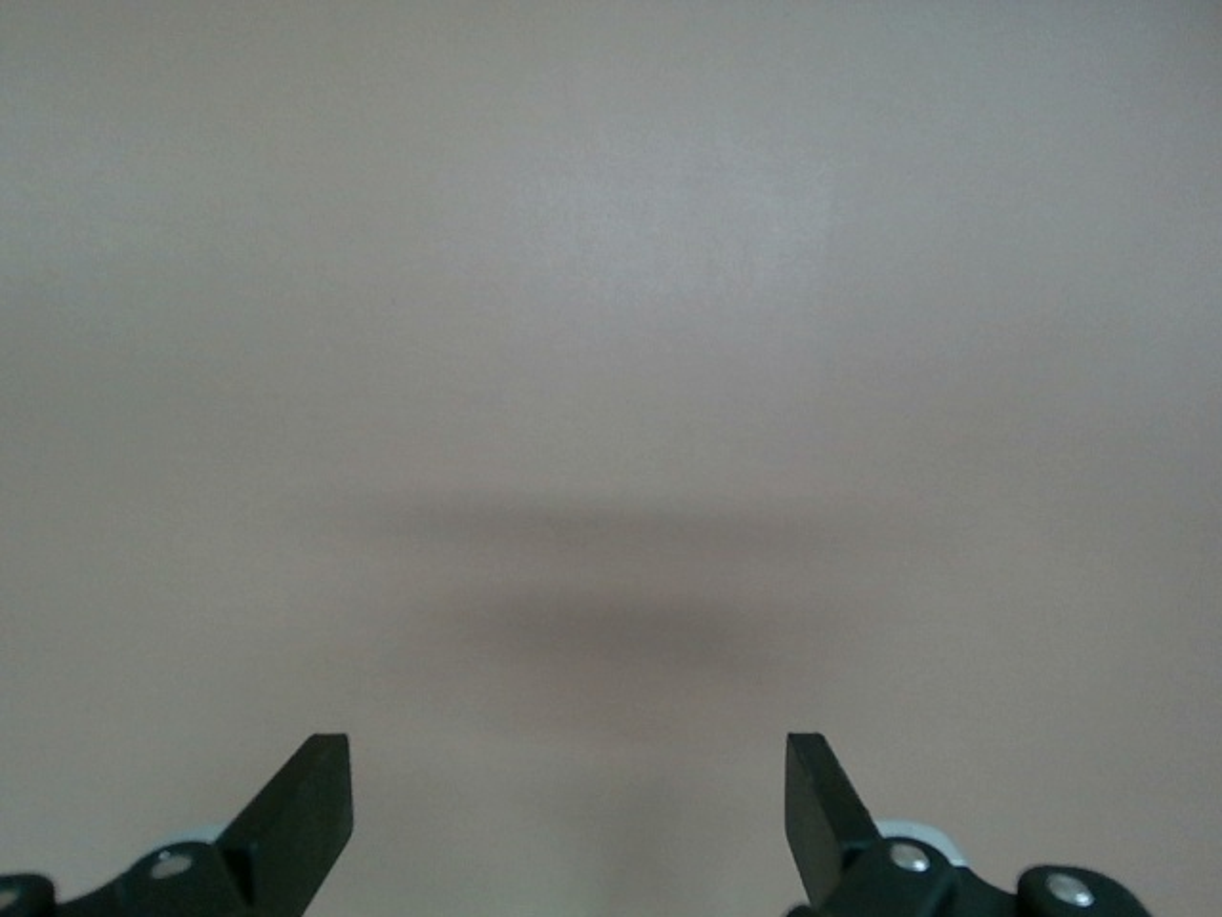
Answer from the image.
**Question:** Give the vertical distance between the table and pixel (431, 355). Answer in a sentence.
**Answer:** It's 0.0 cm up.

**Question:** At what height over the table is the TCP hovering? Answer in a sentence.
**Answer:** I'd estimate 40.9 cm.

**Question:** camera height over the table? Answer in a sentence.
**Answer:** The camera is at 56.1 cm.

